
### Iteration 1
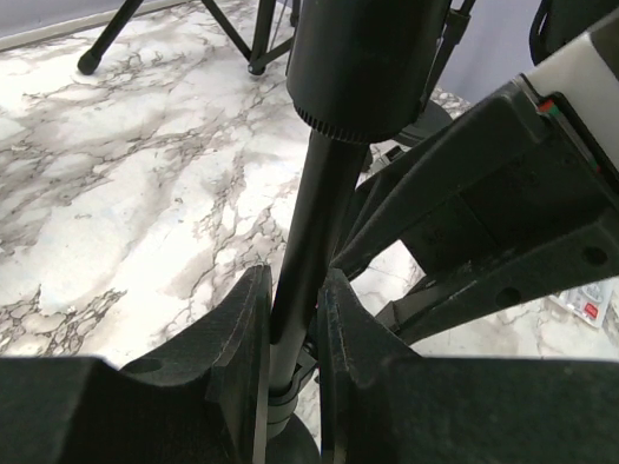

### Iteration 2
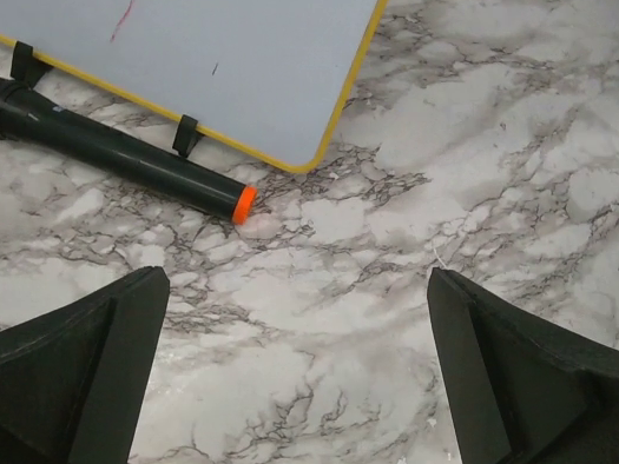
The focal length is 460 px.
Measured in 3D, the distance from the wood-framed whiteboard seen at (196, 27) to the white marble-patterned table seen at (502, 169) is 31 cm.
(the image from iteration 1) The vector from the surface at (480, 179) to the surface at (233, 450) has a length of 12 cm.
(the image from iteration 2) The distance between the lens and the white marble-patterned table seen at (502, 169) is 44 cm.
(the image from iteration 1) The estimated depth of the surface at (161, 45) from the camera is 59 cm.
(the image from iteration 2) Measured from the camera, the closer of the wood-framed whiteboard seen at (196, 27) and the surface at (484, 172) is the wood-framed whiteboard seen at (196, 27).
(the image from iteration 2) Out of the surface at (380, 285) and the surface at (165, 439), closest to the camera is the surface at (165, 439).
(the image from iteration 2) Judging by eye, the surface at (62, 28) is 37 cm from the camera.
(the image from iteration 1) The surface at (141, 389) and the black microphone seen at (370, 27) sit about 5 cm from each other.
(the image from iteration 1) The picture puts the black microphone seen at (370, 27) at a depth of 6 cm.
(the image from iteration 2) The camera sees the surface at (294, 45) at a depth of 33 cm.
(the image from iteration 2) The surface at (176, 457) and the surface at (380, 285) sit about 21 cm from each other.
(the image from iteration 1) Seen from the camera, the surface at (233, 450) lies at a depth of 7 cm.
